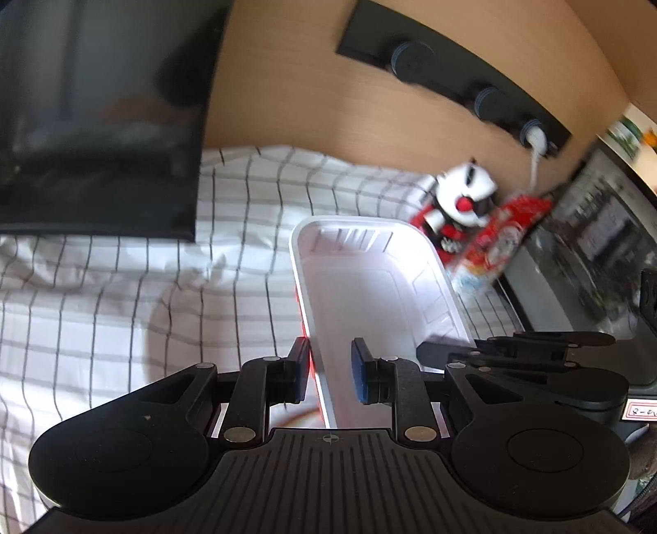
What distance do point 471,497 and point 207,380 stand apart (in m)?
0.075

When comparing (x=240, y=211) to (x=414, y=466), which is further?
(x=240, y=211)

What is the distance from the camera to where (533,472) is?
0.041 meters

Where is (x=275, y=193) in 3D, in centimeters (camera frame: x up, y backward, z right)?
(11.1, -42.6, -7.7)

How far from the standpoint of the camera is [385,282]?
226 millimetres

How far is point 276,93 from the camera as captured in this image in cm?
33.7

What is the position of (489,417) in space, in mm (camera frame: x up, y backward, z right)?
(-36, -61, 39)

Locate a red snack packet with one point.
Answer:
[505, 242]

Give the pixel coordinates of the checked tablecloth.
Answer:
(103,296)

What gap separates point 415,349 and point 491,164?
465mm

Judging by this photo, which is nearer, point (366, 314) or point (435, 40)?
point (366, 314)

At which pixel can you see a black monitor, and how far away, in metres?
(95, 123), 0.201 metres

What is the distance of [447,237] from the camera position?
453mm

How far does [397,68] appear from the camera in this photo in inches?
12.47

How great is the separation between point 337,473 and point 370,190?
0.499 meters

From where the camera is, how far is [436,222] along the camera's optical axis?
1.443 feet

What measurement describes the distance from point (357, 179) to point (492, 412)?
0.451 meters

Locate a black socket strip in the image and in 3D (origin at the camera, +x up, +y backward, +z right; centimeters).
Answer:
[452,78], at (27.0, -34.6, 17.2)

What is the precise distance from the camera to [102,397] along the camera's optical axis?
0.236 m

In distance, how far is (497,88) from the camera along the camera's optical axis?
1.159ft

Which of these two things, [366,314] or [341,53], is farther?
[341,53]

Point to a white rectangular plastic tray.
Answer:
(370, 296)
